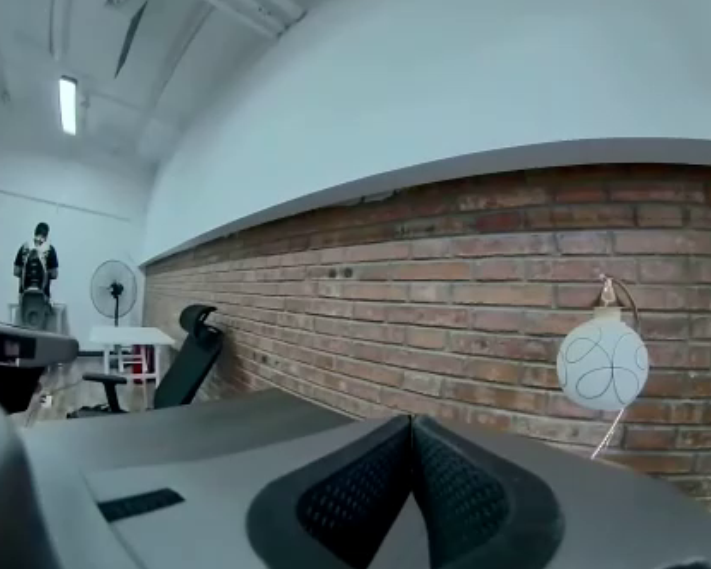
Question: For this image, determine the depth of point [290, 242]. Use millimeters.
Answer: Around 1055 millimeters.

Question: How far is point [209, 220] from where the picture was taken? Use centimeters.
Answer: Around 137.3 centimeters.

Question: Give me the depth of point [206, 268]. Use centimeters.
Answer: Around 169.0 centimeters.

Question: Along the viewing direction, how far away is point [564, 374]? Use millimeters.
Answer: Around 265 millimeters.

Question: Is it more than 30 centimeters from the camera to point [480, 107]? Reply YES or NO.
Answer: YES.

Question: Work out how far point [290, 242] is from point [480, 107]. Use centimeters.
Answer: Around 82.2 centimeters.

